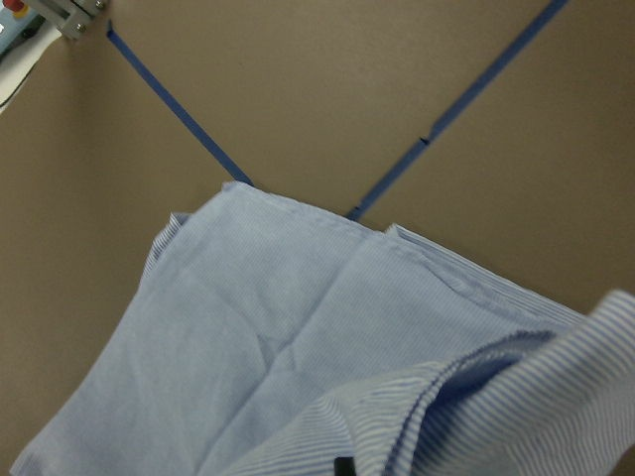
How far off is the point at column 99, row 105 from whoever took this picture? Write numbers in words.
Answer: Four hundred eighty-five millimetres
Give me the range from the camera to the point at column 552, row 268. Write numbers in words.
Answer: Three hundred thirteen millimetres
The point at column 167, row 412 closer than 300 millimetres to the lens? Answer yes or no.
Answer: No
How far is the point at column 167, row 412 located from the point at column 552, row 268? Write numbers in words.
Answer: Three hundred twenty millimetres
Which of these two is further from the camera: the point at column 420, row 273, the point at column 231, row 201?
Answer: The point at column 231, row 201
